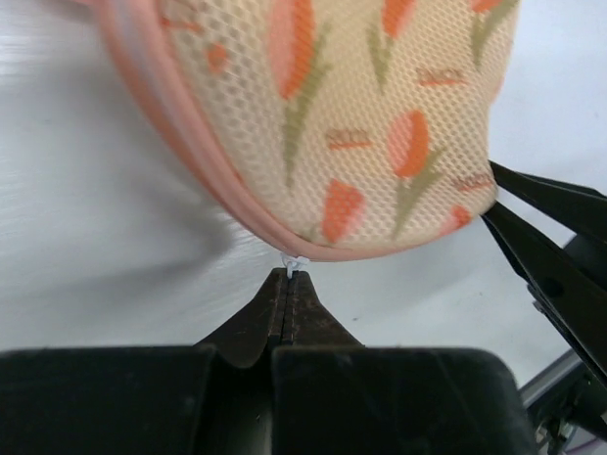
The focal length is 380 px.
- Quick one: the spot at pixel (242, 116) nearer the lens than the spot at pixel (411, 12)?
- Yes.
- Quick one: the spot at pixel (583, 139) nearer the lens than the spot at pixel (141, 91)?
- No.
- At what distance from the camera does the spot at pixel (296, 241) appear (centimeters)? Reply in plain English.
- Roughly 12.8 cm from the viewpoint.
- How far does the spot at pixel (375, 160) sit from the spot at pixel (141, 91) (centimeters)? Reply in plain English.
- Around 8.1 cm.
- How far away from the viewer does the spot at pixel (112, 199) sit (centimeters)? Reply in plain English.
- Close to 13.6 cm.
